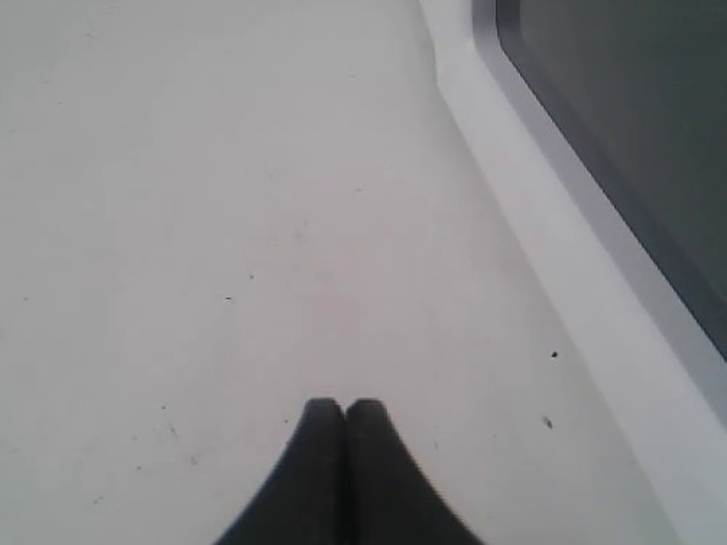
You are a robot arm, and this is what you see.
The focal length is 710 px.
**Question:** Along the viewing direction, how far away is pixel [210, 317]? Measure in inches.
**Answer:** 12.6 inches.

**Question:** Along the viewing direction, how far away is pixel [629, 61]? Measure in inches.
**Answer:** 8.9 inches.

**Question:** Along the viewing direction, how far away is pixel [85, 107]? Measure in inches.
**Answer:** 18.2 inches.

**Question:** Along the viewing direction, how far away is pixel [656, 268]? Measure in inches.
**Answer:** 8.8 inches.

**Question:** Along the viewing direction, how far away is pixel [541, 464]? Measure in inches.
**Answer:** 9.9 inches.

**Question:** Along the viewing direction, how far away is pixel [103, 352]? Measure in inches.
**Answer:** 12.2 inches.

